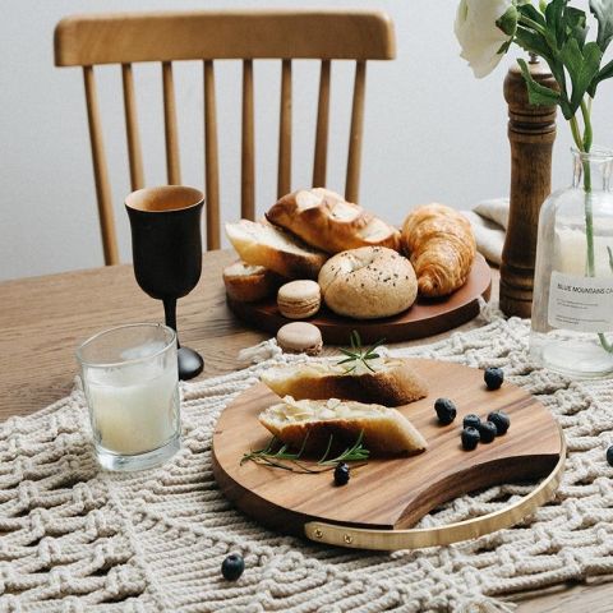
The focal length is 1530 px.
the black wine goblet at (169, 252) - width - 5 cm.
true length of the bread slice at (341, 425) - 11 cm.
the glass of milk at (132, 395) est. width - 6 cm.
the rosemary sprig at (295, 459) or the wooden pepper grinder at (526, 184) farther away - The wooden pepper grinder.
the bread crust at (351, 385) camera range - 107 cm.
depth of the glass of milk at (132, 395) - 102 cm.
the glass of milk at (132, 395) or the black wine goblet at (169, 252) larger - The black wine goblet.
